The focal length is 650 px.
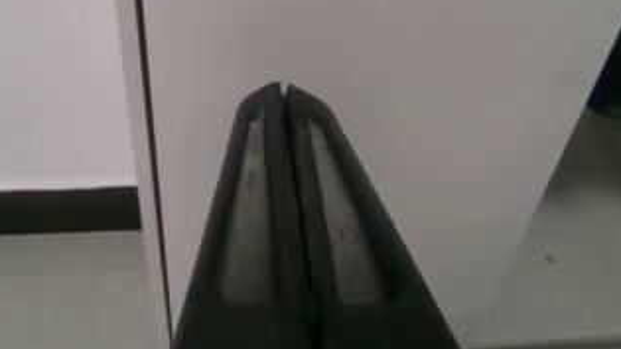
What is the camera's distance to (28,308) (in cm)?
66.3

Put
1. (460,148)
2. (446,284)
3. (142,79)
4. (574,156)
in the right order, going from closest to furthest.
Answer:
(142,79) → (460,148) → (446,284) → (574,156)

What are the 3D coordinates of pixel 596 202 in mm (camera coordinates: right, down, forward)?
(275, 25, 671)

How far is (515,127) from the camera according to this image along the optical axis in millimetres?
357

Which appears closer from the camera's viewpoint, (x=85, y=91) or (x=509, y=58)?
(x=509, y=58)

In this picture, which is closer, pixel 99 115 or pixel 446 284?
pixel 446 284

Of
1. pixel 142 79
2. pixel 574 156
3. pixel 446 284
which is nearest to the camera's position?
pixel 142 79

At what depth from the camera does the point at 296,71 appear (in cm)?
30.4

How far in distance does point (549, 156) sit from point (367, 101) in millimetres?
118

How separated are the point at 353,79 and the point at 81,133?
416 mm

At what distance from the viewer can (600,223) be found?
654mm

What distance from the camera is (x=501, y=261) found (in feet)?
1.451

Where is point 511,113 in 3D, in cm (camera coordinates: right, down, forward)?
(10.3, -3.2, 34.9)

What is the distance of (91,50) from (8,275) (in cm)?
28.1

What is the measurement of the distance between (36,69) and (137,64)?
14.11 inches

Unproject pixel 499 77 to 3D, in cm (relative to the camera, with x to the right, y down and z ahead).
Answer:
(9.2, -4.8, 33.0)

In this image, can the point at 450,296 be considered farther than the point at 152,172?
Yes

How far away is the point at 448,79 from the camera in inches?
12.79

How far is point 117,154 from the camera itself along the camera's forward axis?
66.8cm

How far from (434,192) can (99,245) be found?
1.535 ft

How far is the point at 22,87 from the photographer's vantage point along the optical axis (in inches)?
23.43

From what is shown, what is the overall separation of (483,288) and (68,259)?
0.459 m

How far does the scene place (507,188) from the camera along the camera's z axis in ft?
1.283
